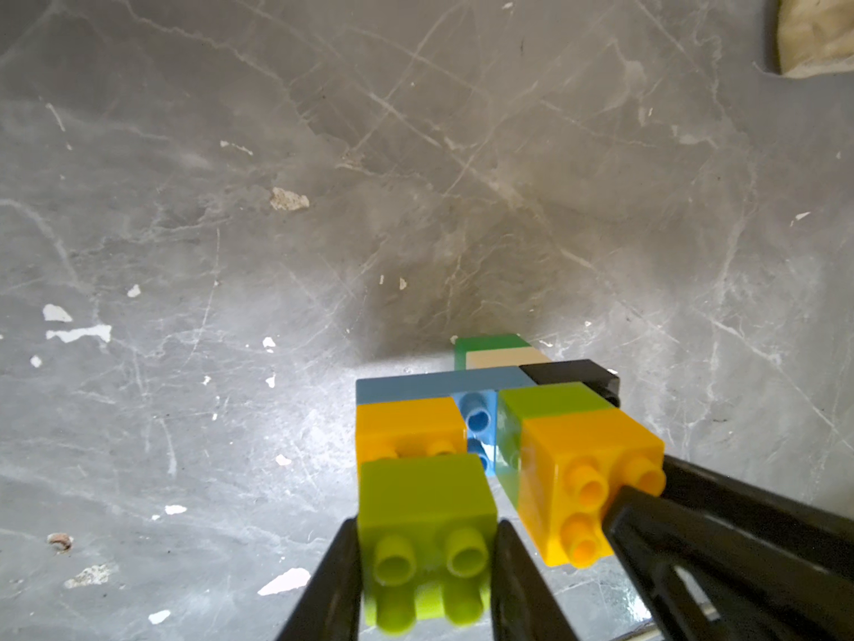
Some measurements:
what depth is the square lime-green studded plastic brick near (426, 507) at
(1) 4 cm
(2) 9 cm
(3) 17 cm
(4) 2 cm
(2)
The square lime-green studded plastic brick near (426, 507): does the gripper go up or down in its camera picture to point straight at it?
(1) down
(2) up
(2)
